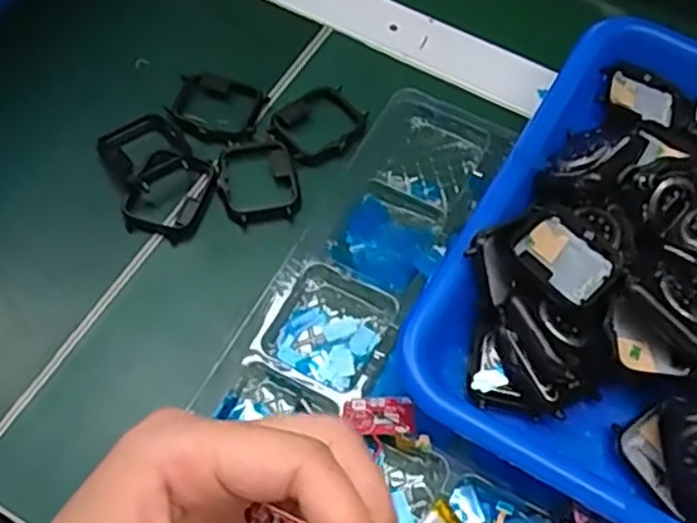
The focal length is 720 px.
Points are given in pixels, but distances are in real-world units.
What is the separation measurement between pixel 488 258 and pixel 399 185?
0.079 metres

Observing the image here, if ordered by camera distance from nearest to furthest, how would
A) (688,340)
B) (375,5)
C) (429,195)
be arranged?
1. (688,340)
2. (429,195)
3. (375,5)

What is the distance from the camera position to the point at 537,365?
0.279 meters

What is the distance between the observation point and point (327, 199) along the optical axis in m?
0.351

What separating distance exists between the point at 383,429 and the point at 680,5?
101.7 cm

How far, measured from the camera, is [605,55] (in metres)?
0.368

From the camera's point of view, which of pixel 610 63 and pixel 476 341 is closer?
pixel 476 341

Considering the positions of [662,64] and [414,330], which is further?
[662,64]

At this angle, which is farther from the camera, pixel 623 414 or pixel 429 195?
pixel 429 195

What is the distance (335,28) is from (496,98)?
100 mm

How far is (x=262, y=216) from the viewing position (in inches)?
13.59

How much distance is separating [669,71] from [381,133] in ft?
0.492

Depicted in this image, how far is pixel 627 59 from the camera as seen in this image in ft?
1.212

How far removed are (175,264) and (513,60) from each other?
23.1 centimetres

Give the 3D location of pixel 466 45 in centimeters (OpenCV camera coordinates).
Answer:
(6.8, -12.6, 41.8)

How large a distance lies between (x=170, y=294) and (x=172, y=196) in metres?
0.050

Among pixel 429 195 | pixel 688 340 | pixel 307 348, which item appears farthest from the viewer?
pixel 429 195

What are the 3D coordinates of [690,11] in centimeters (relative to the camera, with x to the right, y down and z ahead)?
(50.5, -37.0, 106.4)

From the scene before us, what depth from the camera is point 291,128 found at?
0.373 metres

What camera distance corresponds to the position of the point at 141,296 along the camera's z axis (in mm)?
328

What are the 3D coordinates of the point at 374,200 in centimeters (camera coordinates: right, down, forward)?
(1.3, -3.0, 35.5)

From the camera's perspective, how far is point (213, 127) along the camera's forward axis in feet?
1.211

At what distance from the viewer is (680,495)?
0.879ft
